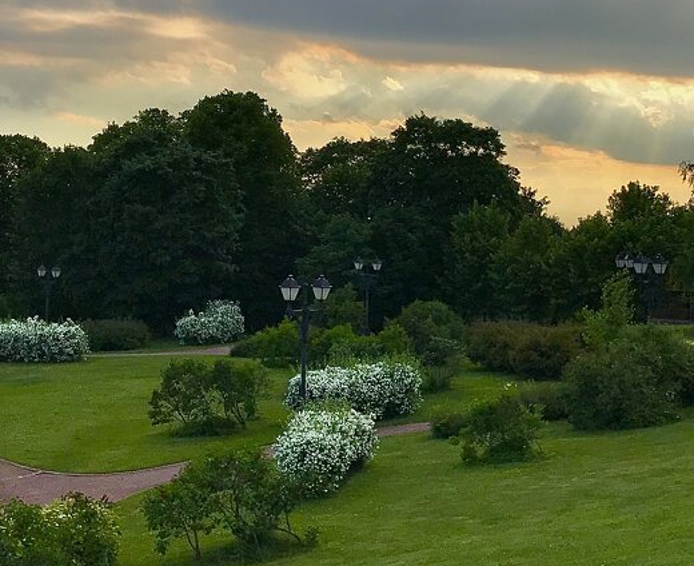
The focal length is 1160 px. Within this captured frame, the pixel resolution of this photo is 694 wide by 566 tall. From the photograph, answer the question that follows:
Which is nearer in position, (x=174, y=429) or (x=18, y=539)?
(x=18, y=539)

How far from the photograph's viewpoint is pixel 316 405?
27038mm

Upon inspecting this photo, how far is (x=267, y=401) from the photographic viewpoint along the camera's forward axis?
1478 inches

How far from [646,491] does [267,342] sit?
94.1ft

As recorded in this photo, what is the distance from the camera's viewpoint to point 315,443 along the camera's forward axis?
24.2m

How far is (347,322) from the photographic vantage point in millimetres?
49657

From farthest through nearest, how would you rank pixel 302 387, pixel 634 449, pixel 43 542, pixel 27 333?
1. pixel 27 333
2. pixel 302 387
3. pixel 634 449
4. pixel 43 542

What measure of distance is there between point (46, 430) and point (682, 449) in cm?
1864

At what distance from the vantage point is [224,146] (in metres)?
70.4

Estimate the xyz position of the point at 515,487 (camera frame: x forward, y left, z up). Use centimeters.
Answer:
(2249, -320, -388)

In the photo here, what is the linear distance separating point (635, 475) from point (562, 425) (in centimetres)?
882

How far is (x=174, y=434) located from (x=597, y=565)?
19399 millimetres

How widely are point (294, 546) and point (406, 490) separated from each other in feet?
14.8

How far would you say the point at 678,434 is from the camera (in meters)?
27.1

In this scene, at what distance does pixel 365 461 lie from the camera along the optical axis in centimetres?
2607

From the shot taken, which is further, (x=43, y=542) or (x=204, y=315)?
(x=204, y=315)

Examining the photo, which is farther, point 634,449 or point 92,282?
point 92,282

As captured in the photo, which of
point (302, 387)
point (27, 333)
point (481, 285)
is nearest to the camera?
point (302, 387)

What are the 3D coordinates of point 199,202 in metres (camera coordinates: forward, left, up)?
(62.02, 7.91, 4.33)

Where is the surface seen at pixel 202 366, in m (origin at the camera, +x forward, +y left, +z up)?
(33.02, 4.10, -2.35)

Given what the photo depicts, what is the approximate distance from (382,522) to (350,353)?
15.9m

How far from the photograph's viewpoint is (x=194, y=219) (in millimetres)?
61363

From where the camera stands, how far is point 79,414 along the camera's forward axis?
36882mm
